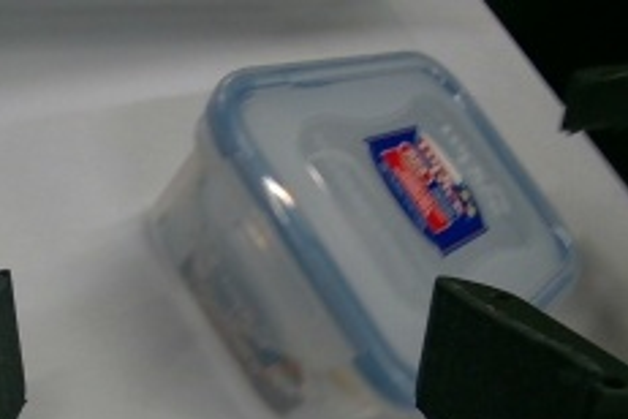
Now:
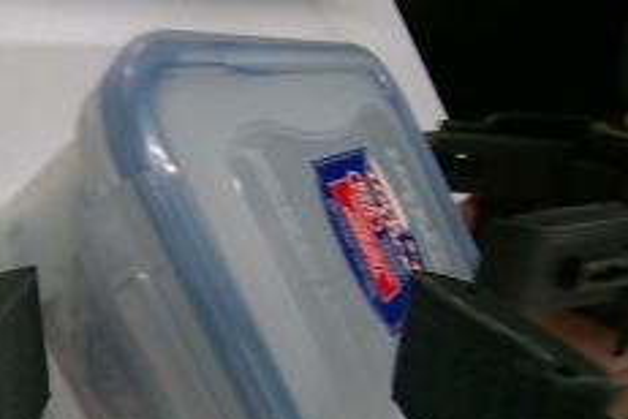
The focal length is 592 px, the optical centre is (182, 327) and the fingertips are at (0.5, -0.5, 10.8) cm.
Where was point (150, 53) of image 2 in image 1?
[234, 83]
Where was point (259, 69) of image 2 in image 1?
[319, 81]
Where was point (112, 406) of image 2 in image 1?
[238, 323]
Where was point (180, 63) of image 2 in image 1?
[256, 87]
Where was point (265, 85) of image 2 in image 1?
[324, 92]
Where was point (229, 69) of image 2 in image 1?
[293, 85]
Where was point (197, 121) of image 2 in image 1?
[271, 122]
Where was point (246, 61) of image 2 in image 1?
[308, 77]
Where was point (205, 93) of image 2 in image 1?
[276, 103]
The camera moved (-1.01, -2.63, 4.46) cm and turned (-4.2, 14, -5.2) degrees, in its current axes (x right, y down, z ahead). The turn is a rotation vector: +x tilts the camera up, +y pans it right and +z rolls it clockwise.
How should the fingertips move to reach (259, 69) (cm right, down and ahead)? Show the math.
Same point in image 1: (319, 81)
Lens distortion: small
With the camera's turn undone = (319, 81) rotated by (4.2, -14, 5.2) degrees = (198, 44)
Shift in x = 198 - 259 = -61 px
Pixels from centre = 198 - 182 = 16 px
Depth = (focal length · move right - pixels from centre · move ahead) / shift = (592 · (-1.01) - 16 · 4.46) / (-61) = (-597.92 - 71.36) / (-61) = -669.28 / (-61) = 11.0 cm
Right of the camera = (x - centre x) · depth / focal length = (259 - 182) · 11.0 / 592 = 1.4 cm
Down from the camera = (y - centre y) · depth / focal length = (69 - 327) · 11.0 / 592 = -4.8 cm
Offset = (right, down, depth) - fingertips = (1.4, -4.8, 11.0) - (0.5, -0.5, 10.8) = (0.9, -4.3, 0.2) cm
Would the fingertips close on that exact spot? no
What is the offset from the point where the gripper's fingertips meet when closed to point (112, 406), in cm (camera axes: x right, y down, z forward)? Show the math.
Same point in image 1: (238, 323)
Lens distortion: small
With the camera's turn undone = (238, 323) rotated by (4.2, -14, 5.2) degrees = (95, 278)
Shift in y = 278 - 406 = -128 px
Pixels from centre = 278 - 327 = -49 px
Depth = (focal length · move down - pixels from centre · move ahead) / shift = (592 · (-2.63) - (-49) · 4.46) / (-128) = (-1556.96 - (-218.54)) / (-128) = -1338.42 / (-128) = 10.5 cm
Right of the camera = (x - centre x) · depth / focal length = (112 - 182) · 10.5 / 592 = -1.2 cm
Down from the camera = (y - centre y) · depth / focal length = (406 - 327) · 10.5 / 592 = 1.4 cm
Offset = (right, down, depth) - fingertips = (-1.2, 1.4, 10.5) - (0.5, -0.5, 10.8) = (-1.7, 1.9, -0.3) cm
Would the fingertips close on that exact spot? maybe
